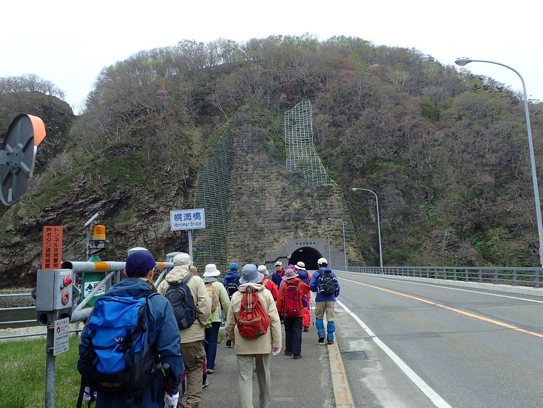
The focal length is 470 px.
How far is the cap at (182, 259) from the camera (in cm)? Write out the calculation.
Edges: (173, 259), (190, 259)
Real size: about 19.7 cm
Apparent size = 190 - 173 = 17 px
Depth = focal length * real size / apparent size = 470 * 19.7 / 17 = 544.6 cm
